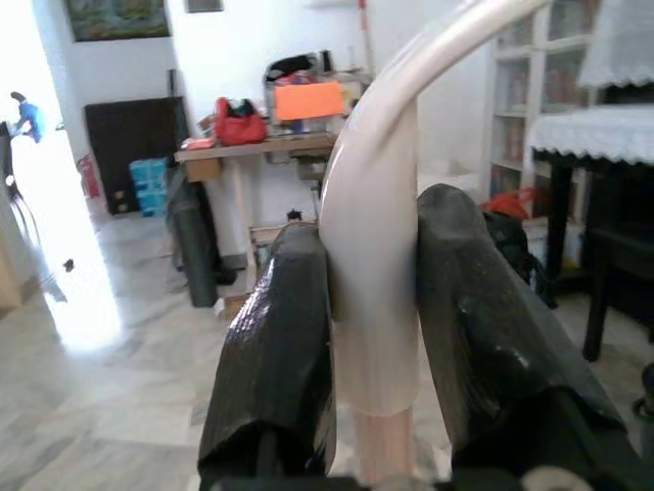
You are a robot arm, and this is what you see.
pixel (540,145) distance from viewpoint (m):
1.481
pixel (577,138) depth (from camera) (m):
1.332
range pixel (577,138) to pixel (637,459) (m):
1.517
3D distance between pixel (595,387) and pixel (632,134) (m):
1.399
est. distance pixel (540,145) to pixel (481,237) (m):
1.617
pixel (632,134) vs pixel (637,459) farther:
pixel (632,134)
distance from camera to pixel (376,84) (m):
0.071
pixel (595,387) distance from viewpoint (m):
0.074
